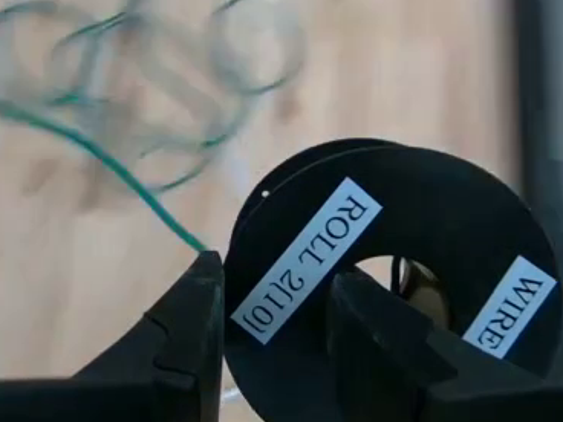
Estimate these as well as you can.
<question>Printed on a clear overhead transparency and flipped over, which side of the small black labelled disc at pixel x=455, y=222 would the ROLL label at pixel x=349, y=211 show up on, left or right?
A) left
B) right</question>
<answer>B</answer>
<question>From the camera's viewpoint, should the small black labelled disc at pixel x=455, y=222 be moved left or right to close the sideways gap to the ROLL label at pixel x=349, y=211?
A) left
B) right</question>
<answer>A</answer>
